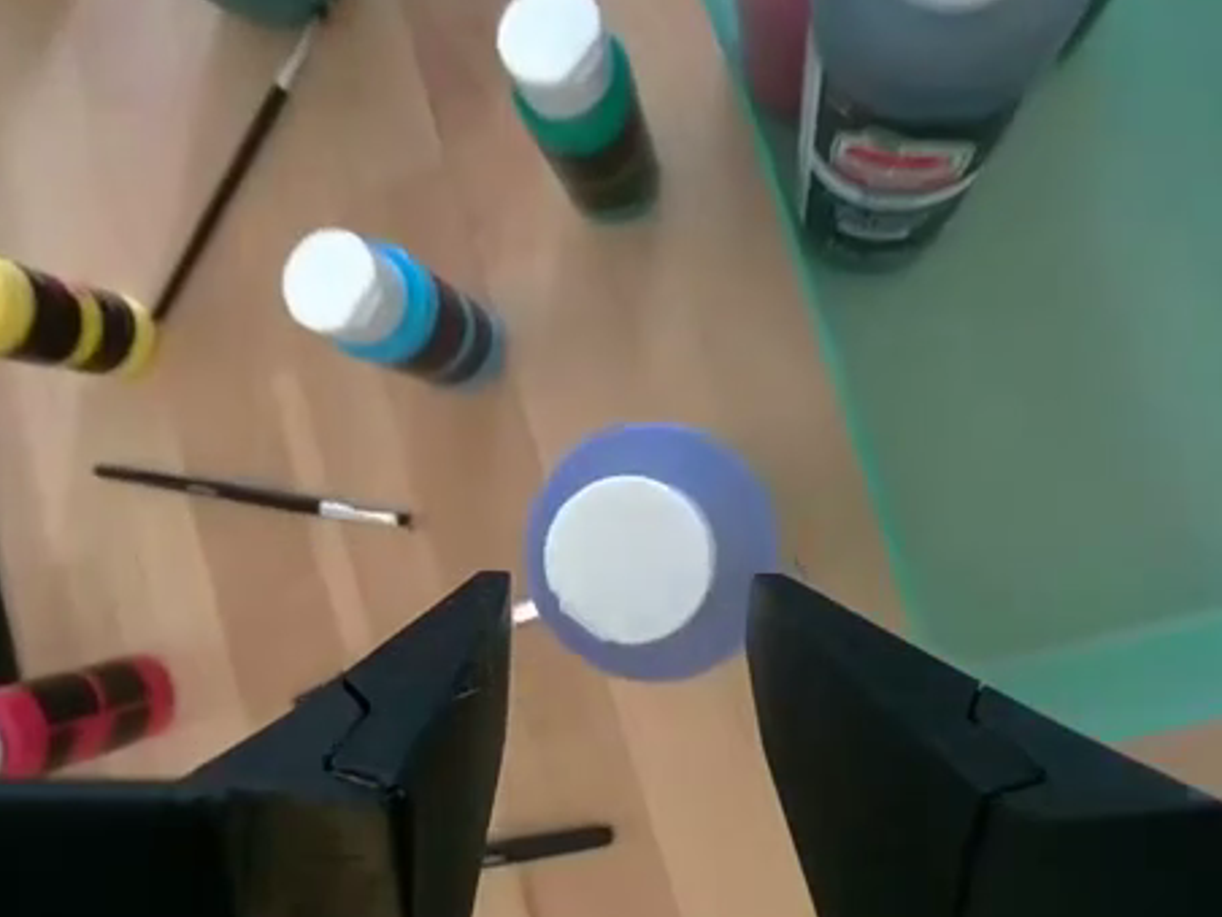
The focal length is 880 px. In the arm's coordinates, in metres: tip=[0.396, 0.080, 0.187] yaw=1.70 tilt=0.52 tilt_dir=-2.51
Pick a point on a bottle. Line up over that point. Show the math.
Bottle: pixel (366, 298)
Spot straight below the gripper: (661, 597)
Gap right in the picture: about -0.083 m
Gap up in the picture: about 0.072 m
Picture right, in the arm's axes = (cos(yaw), sin(yaw)) = (cos(1.70), sin(1.70)) = (-0.129, 0.992)
Picture up, in the arm's axes = (-sin(yaw), cos(yaw)) = (-0.992, -0.129)
Move = gap right * picture right + gap up * picture up = -0.083 * (-0.129, 0.992) + 0.072 * (-0.992, -0.129) = (-0.061, -0.092) m
New position = tip + move = (0.396, 0.080) + (-0.061, -0.092) = (0.335, -0.012) m
Distance to move = sqrt((-0.061)^2 + (-0.092)^2) = 0.110 m
Lined up to begin with (within 0.02 m)? 0.110 >= 0.02, so no
